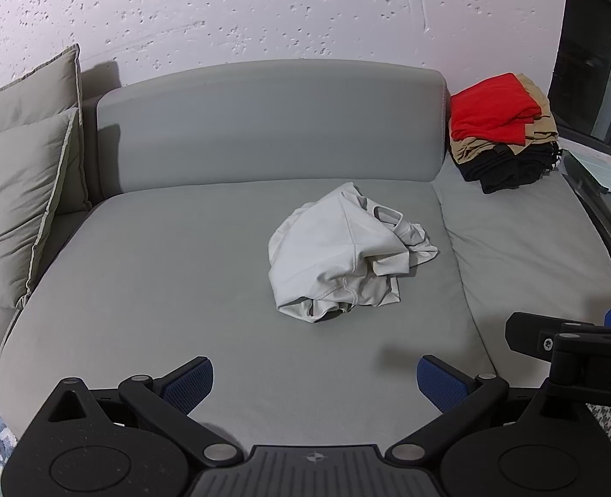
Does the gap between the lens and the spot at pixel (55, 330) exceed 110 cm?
no
